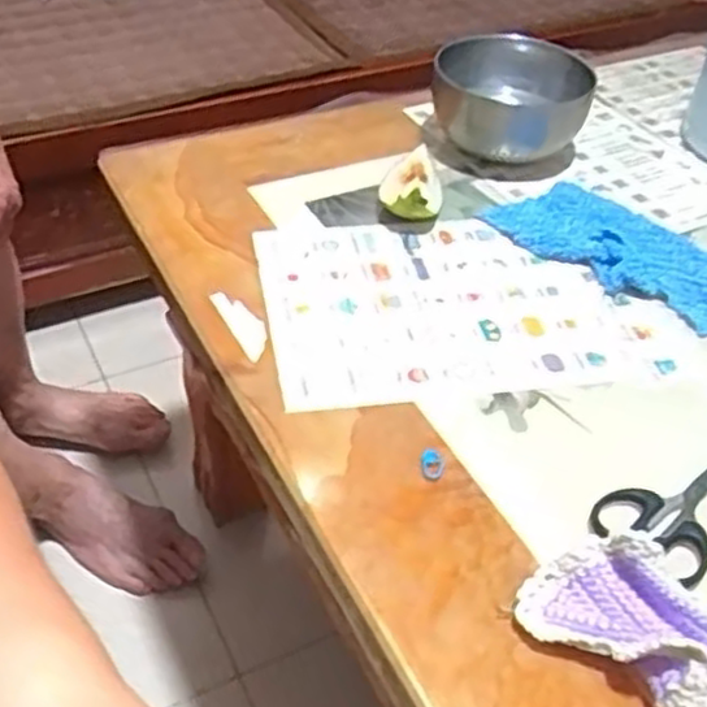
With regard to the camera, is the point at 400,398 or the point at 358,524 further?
the point at 400,398

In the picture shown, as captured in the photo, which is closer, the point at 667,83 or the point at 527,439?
the point at 527,439

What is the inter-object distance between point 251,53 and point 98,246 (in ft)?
1.301

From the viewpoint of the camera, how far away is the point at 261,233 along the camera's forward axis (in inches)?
29.19

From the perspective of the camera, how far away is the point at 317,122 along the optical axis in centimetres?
89.4

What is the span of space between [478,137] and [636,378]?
0.312 metres

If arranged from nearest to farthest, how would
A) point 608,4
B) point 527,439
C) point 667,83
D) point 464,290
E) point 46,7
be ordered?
1. point 527,439
2. point 464,290
3. point 667,83
4. point 46,7
5. point 608,4

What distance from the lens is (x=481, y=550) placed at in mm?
529

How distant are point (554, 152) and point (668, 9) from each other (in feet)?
2.843

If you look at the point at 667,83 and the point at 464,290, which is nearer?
the point at 464,290

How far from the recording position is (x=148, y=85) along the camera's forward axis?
1.247 meters

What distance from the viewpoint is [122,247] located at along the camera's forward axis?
123.1 centimetres

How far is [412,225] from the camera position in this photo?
29.99 inches

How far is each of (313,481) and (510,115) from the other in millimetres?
419

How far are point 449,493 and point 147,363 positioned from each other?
0.803 meters

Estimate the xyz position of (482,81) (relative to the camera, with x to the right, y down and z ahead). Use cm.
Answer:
(13.0, -27.3, 88.7)

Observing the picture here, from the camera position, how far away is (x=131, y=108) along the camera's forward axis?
46.93 inches

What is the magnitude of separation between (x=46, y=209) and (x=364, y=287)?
698mm

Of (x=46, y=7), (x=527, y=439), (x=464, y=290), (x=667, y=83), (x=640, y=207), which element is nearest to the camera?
(x=527, y=439)

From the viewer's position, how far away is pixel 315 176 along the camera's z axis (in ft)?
2.684

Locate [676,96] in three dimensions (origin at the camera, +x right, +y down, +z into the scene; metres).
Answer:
(0.361, -0.287, 0.994)

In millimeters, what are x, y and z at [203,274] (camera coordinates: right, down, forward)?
(-119, -62, 701)

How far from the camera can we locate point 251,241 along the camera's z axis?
2.419ft
